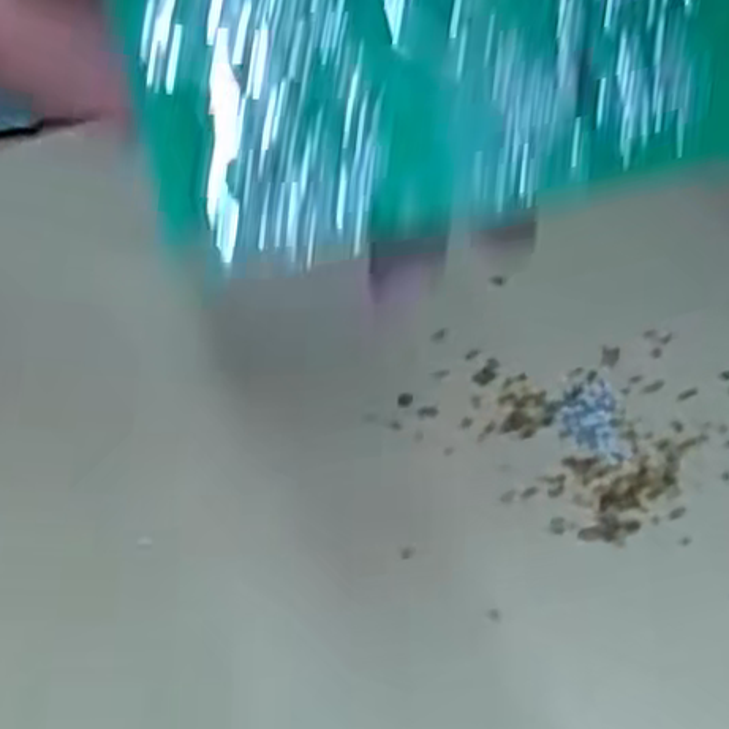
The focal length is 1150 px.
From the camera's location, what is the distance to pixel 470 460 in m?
0.299

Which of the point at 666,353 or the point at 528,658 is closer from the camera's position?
the point at 528,658

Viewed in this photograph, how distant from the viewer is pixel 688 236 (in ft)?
1.083

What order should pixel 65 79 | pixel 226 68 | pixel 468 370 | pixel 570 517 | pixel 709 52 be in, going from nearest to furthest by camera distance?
pixel 226 68 → pixel 709 52 → pixel 65 79 → pixel 570 517 → pixel 468 370

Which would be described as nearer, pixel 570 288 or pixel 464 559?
pixel 464 559

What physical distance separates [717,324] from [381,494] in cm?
10.6

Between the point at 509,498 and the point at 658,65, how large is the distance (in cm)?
11.3

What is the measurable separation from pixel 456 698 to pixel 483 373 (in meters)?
0.093

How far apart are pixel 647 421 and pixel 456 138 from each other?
0.120m

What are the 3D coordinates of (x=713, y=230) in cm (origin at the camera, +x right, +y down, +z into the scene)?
(9.9, -3.8, 33.0)

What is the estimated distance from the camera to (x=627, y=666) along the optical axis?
26.4 cm

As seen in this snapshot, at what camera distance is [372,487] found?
291 millimetres

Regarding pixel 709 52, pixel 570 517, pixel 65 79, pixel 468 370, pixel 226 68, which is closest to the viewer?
pixel 226 68

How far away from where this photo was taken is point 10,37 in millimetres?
251

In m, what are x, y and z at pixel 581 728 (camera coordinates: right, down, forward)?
(0.048, 0.081, 0.255)

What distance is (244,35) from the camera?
0.208 m

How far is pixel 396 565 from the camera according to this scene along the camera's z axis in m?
0.279

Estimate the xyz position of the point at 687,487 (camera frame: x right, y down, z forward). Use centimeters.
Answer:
(8.1, 3.1, 29.0)

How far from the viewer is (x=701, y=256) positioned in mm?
328

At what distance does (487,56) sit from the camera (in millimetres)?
220

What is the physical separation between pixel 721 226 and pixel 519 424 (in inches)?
3.35

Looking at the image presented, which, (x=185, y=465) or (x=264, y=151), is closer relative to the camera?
(x=264, y=151)

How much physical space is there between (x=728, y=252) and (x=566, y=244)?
44 mm
